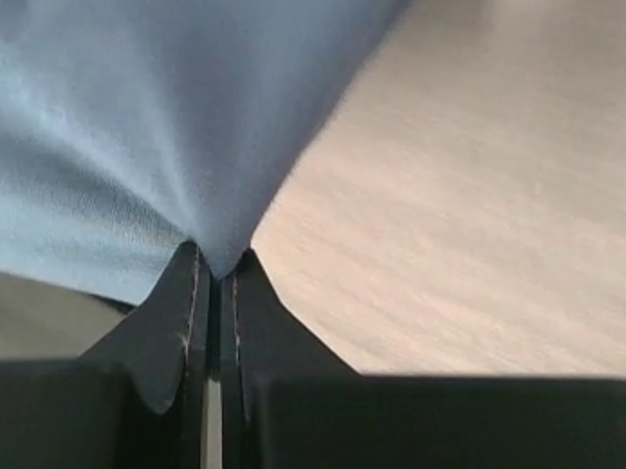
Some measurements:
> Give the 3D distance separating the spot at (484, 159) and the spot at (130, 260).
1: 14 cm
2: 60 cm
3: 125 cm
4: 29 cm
1
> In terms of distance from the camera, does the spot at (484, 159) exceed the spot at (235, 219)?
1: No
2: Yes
2
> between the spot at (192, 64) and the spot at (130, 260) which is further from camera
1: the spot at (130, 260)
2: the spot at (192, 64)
2
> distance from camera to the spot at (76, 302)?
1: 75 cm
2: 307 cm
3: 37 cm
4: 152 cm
3
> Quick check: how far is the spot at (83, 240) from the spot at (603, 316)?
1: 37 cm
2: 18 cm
2
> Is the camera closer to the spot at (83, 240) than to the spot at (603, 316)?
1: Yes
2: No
1
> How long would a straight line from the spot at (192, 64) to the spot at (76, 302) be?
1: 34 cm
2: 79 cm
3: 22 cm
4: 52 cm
3
